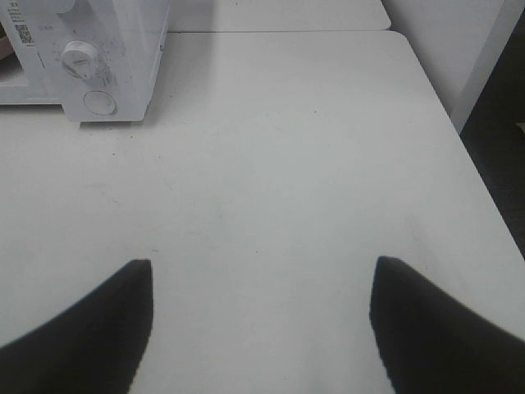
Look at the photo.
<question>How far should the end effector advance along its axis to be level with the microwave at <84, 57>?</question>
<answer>The microwave at <84, 57> is 0.350 m ahead.</answer>
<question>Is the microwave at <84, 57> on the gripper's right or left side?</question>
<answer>Going by the photo, left.</answer>
